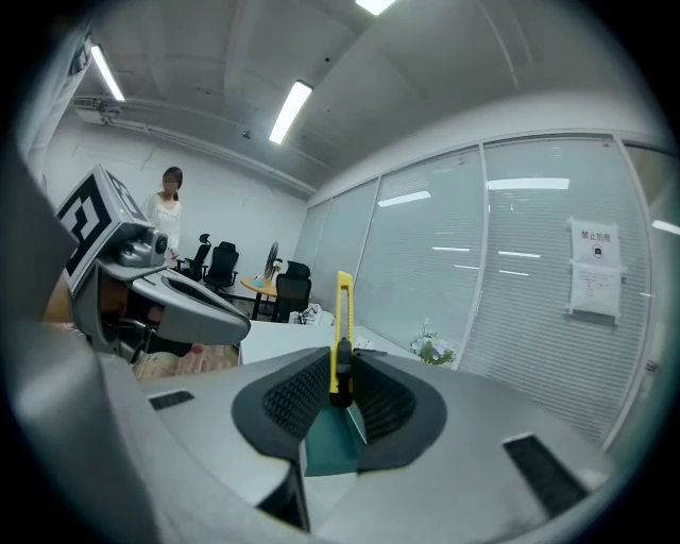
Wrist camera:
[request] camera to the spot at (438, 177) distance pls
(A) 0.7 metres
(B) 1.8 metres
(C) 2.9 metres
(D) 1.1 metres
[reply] (D) 1.1 metres
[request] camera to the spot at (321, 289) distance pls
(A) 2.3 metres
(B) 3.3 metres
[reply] (A) 2.3 metres
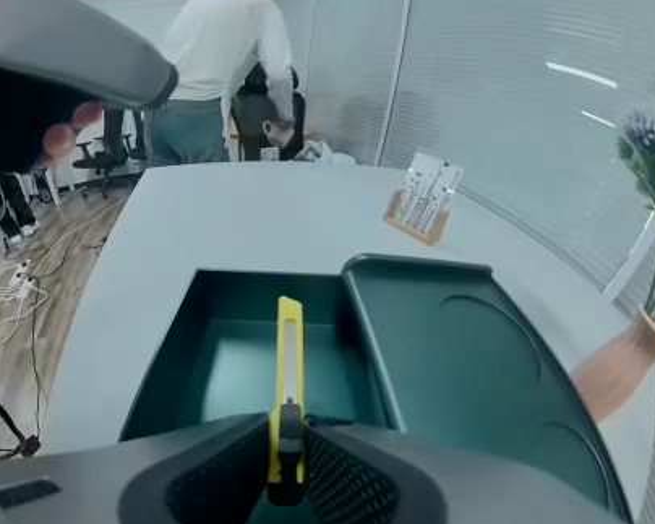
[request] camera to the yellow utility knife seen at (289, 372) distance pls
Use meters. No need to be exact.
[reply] 0.1 metres
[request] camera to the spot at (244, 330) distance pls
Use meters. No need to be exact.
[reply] 0.2 metres
